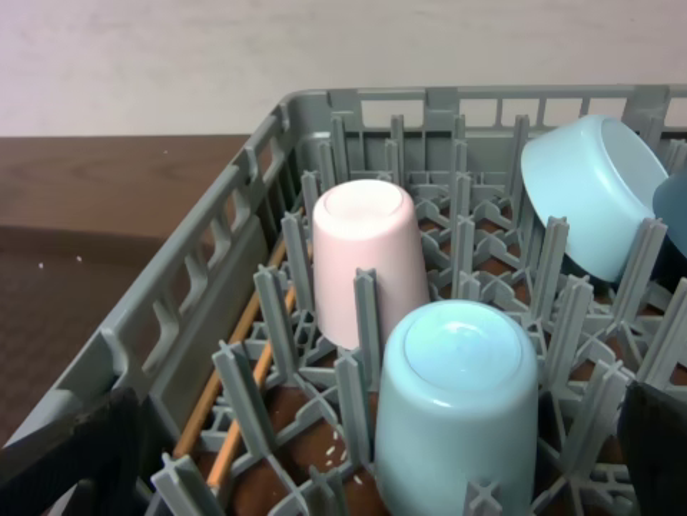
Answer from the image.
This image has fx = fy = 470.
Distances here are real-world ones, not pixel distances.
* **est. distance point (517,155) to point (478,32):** 0.188 m.
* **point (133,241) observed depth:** 0.440 m.
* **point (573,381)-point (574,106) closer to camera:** Point (573,381).
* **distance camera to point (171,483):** 0.166 m.
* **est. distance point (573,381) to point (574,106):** 0.408 m.
